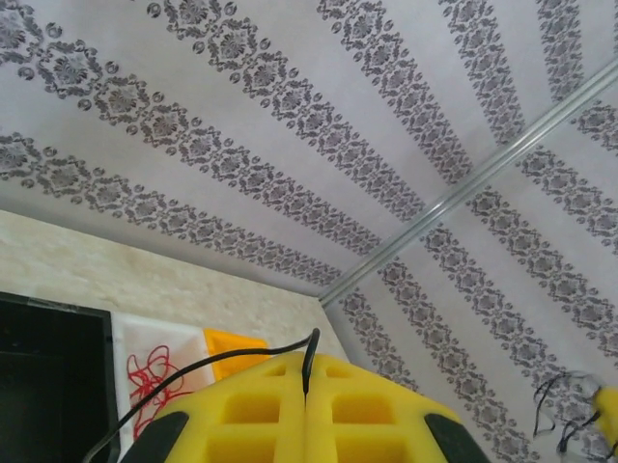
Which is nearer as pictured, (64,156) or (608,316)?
(64,156)

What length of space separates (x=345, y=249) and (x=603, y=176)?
54.2cm

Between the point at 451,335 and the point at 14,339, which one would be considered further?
the point at 451,335

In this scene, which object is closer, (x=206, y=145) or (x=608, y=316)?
(x=206, y=145)

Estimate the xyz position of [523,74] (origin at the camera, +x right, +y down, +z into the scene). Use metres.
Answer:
(0.415, -0.301, 0.706)

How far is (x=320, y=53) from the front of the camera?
19.97 inches

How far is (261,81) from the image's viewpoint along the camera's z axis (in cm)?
50.3

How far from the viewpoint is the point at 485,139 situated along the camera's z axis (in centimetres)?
80.9

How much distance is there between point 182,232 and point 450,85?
20.74 inches

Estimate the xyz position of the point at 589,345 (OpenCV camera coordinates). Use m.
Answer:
(0.522, 0.202, 0.683)

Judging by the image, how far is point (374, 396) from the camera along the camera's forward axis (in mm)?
72

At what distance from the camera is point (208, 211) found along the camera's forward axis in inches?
25.16

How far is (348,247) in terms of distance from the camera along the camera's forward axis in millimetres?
914

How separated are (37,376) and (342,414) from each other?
0.416 meters

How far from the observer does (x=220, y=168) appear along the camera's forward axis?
583mm

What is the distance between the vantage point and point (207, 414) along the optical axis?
0.064m

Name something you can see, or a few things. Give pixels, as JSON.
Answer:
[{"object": "black cable", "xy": [309, 353]}]

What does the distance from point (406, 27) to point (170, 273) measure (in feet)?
1.712
